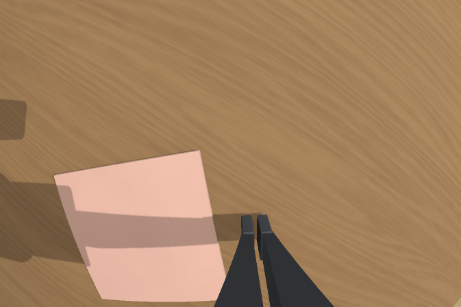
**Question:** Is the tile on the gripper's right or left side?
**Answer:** Left.

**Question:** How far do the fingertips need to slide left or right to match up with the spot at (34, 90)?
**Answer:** Left 13.3 cm.

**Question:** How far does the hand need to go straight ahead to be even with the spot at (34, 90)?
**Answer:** 0.6 cm.

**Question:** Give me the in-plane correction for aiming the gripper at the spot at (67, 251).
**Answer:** Left 12.4 cm and down 3.0 cm.

